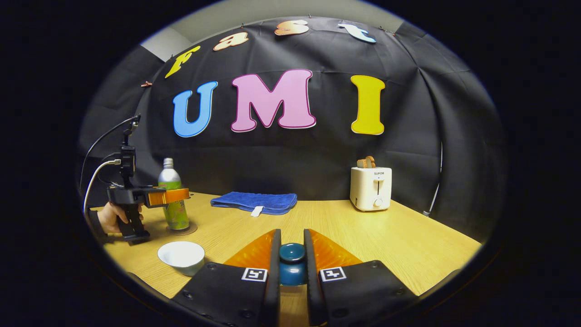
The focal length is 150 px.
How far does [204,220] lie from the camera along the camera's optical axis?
1.302ft

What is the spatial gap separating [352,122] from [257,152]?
1.460 feet

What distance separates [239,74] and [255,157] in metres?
0.49

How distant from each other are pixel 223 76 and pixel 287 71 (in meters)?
0.33

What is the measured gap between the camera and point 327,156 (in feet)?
2.03

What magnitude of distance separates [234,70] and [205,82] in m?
0.18

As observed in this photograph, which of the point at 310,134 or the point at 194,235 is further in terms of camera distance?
the point at 310,134

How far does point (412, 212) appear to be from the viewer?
35.7cm

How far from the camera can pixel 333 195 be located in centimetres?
66.6

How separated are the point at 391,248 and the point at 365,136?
514mm

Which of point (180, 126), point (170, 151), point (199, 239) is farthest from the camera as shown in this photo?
point (170, 151)

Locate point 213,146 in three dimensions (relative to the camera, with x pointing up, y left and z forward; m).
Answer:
(0.121, 0.397, 0.654)

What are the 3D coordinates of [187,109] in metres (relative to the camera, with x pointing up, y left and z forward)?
(0.369, 0.578, 0.590)

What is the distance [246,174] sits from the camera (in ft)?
2.23

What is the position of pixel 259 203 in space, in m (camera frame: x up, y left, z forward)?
(-0.166, 0.132, 0.570)

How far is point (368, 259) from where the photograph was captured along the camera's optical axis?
190mm

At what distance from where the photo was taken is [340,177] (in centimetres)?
64.0

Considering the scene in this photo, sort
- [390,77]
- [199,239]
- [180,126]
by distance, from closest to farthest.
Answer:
1. [199,239]
2. [390,77]
3. [180,126]

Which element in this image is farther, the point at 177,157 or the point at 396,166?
the point at 177,157

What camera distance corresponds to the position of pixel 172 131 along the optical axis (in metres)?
0.62

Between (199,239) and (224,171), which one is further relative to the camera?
(224,171)

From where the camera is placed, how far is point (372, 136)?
1.835 ft

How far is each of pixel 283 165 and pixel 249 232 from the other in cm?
37.9
